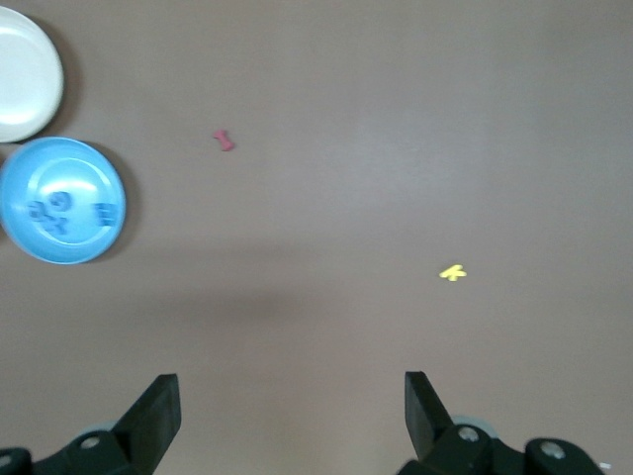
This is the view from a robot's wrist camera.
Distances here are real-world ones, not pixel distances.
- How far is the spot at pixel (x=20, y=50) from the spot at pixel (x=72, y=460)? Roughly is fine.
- 72 centimeters
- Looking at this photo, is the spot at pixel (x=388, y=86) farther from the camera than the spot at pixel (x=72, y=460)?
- yes
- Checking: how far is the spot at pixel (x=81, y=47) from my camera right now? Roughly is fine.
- 59 centimeters
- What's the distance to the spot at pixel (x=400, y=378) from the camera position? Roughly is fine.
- 64 centimeters
